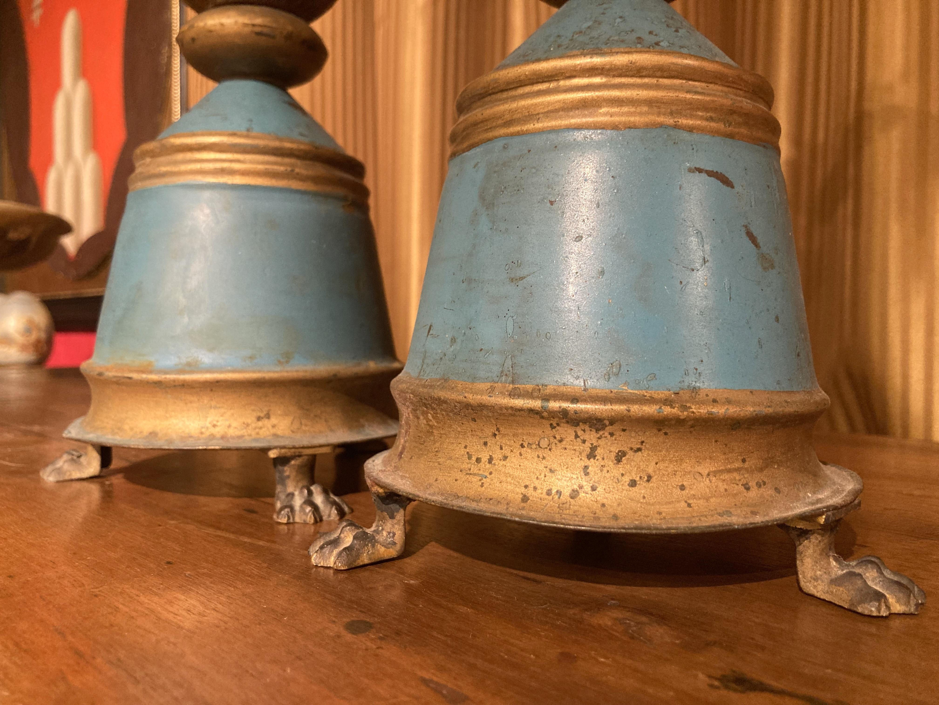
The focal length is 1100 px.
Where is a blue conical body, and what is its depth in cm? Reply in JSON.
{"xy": [243, 300], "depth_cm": 42.3}
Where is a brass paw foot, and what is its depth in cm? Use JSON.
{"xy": [851, 575], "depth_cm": 31.7}
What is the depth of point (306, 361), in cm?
42.8
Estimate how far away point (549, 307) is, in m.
0.324
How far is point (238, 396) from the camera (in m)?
0.416
